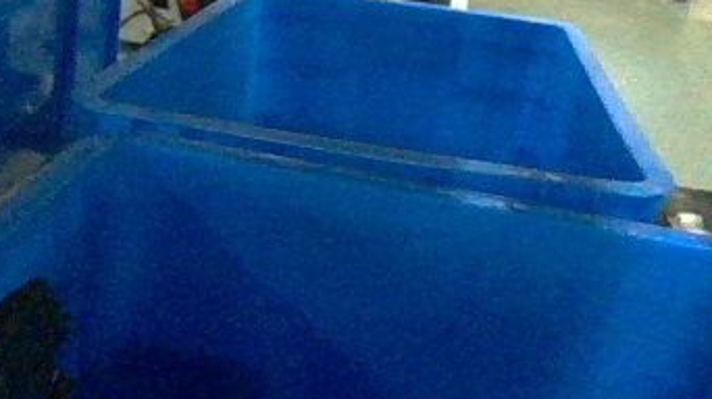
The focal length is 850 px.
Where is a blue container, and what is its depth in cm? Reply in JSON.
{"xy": [436, 94], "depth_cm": 81.7}
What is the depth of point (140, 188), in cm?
41.1
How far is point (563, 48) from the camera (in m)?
0.766
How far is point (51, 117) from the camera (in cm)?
72.9
